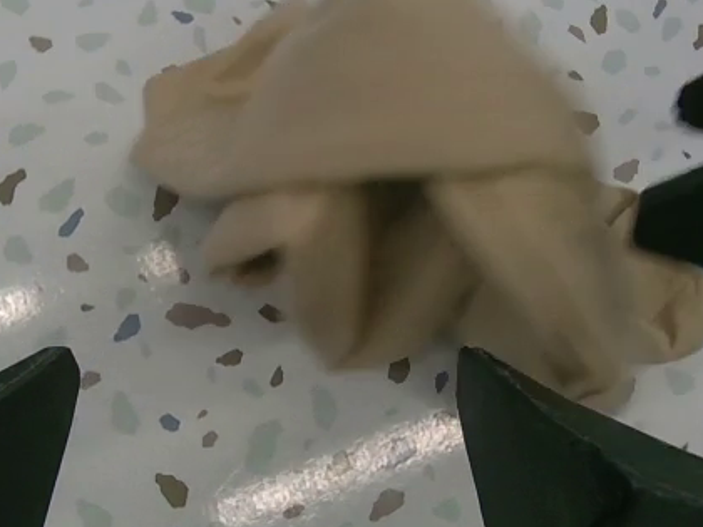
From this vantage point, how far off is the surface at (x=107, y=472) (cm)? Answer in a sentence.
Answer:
From where the picture was taken, the surface at (x=107, y=472) is about 29.4 cm away.
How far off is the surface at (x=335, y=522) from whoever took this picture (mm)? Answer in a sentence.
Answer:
The camera is separated from the surface at (x=335, y=522) by 320 mm.
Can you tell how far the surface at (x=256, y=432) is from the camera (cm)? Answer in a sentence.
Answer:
The camera sees the surface at (x=256, y=432) at a depth of 31.6 cm.
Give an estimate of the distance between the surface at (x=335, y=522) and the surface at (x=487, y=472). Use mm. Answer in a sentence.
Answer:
A string stretched from the surface at (x=335, y=522) to the surface at (x=487, y=472) would measure 213 mm.
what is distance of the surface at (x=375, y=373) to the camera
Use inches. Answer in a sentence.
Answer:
The range from the camera to the surface at (x=375, y=373) is 13.2 in.
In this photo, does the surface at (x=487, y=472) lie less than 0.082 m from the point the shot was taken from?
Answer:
nope
